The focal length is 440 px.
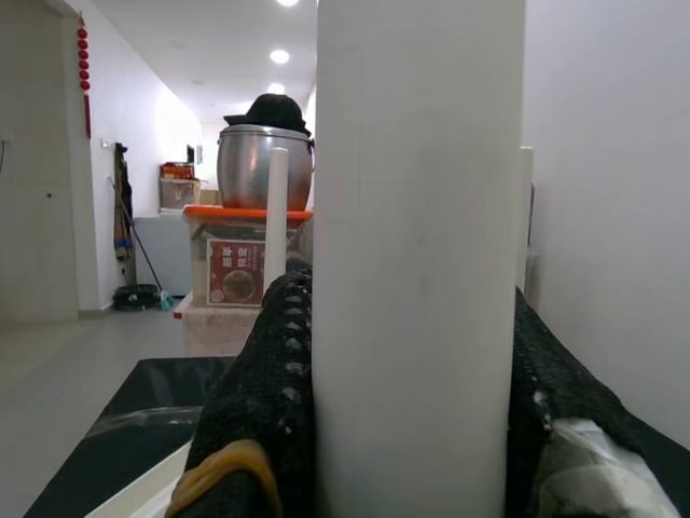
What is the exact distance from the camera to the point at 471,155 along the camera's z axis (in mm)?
59

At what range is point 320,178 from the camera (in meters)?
0.065

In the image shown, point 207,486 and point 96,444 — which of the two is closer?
point 207,486

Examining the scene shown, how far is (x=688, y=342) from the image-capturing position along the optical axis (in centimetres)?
64.8

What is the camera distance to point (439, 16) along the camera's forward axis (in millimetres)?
57

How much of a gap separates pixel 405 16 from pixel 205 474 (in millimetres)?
68

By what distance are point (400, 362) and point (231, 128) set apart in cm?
130.1

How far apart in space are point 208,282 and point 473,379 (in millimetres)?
1242

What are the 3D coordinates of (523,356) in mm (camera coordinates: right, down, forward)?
(26, 15, 64)

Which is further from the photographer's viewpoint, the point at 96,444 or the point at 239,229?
the point at 239,229

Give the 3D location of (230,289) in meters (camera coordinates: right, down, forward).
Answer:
(-0.326, 0.102, 1.240)

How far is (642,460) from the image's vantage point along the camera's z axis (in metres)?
0.061

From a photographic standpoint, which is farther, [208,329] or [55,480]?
[208,329]

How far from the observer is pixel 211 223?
1.217 m

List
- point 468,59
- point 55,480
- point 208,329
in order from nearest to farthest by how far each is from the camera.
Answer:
point 468,59 → point 55,480 → point 208,329

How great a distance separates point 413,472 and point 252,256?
1205 mm

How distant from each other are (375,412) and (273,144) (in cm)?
124.5

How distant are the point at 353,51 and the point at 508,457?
0.061m

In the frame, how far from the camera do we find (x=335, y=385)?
61 millimetres

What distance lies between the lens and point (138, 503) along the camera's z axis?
43.5 centimetres

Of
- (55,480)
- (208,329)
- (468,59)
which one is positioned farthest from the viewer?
(208,329)

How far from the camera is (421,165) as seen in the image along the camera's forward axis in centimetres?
5.9

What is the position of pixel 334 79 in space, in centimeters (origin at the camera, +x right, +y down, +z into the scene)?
(-0.1, -2.5, 6.2)
